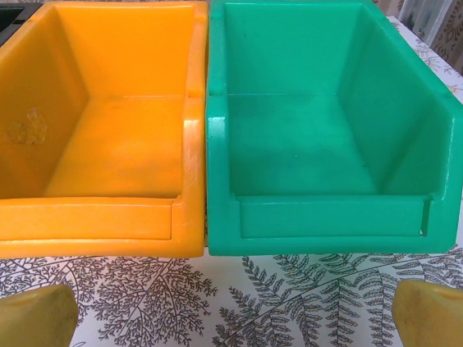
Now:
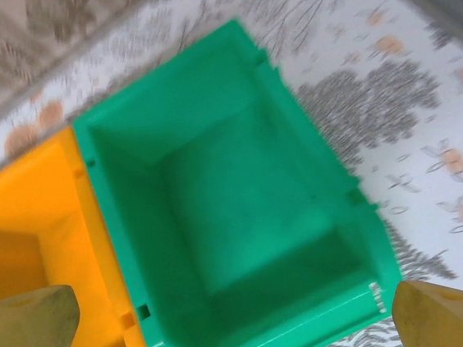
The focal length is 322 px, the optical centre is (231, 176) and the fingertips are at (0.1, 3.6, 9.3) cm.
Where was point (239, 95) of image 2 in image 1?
[331, 77]
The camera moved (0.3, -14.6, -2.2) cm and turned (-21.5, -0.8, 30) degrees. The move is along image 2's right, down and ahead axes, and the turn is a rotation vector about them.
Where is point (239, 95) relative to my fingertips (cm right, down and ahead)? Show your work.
Match in image 1: (331, 77)
Lens distortion: small
Corrected for the turn = (331, 77) rotated by (21.5, 0.8, -30) degrees = (246, -129)
Disparity in y = -129 - 95 = -224 px
Pixels from centre = -129 - 176 = -305 px
Depth = (focal length · move down - pixels from centre · move ahead) / disparity = (322 · (-14.6) - (-305) · (-2.2)) / (-224) = (-4701.2 - 671) / (-224) = -5372.2 / (-224) = 24.0 cm
Right of the camera = (x - centre x) · depth / focal length = (239 - 231) · 24.0 / 322 = 0.6 cm
Down from the camera = (y - centre y) · depth / focal length = (95 - 176) · 24.0 / 322 = -6.0 cm
Offset = (right, down, depth) - fingertips = (0.6, -6.0, 24.0) - (0.1, 3.6, 9.3) = (0.5, -9.6, 14.7) cm
Between the fingers? no
